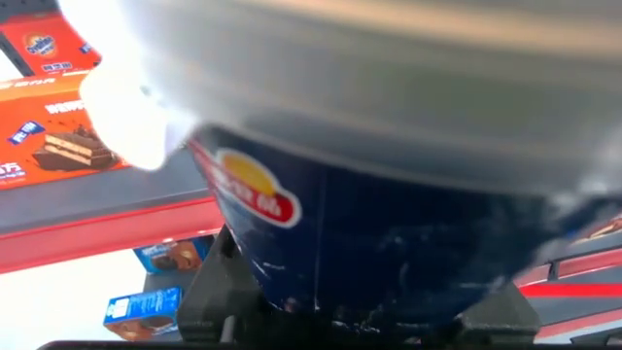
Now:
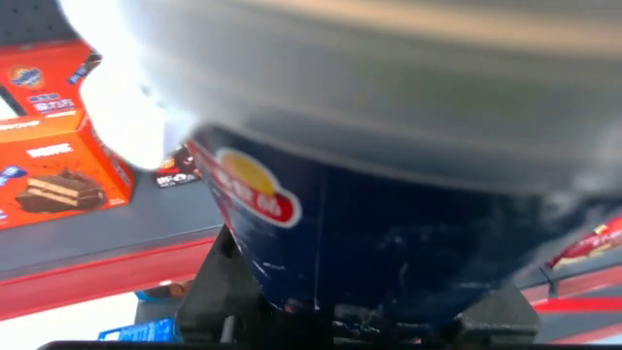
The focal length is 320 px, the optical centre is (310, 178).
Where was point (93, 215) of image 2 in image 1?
[106, 175]
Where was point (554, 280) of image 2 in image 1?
[555, 261]
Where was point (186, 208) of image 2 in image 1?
[194, 169]
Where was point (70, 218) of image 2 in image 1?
[84, 177]
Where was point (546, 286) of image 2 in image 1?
[546, 266]
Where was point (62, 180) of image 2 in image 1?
[77, 138]
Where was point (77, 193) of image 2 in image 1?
[90, 152]
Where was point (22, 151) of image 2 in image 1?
[41, 106]
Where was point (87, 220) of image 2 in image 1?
[100, 179]
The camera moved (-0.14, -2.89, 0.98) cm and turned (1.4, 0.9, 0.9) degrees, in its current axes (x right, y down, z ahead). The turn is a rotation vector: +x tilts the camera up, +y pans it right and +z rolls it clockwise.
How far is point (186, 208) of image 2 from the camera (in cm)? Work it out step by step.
In image 1: (194, 169)
Lens distortion: small
Corrected for the turn = (194, 169) rotated by (-1.4, -0.9, -0.9) degrees = (188, 179)
Parallax in y = 179 - 208 = -29 px
Pixels from centre = 179 - 178 = 1 px
Depth = (focal length * move down - pixels from centre * move ahead) / parallax = (320 * (-2.89) - 1 * 0.98) / (-29) = (-924.8 - 0.98) / (-29) = -925.78 / (-29) = 31.9 cm
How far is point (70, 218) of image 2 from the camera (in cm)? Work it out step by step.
In image 1: (84, 177)
Lens distortion: small
Corrected for the turn = (84, 177) rotated by (-1.4, -0.9, -0.9) degrees = (76, 188)
Parallax in y = 188 - 218 = -30 px
Pixels from centre = 188 - 178 = 10 px
Depth = (focal length * move down - pixels from centre * move ahead) / parallax = (320 * (-2.89) - 10 * 0.98) / (-30) = (-924.8 - 9.8) / (-30) = -934.6 / (-30) = 31.2 cm
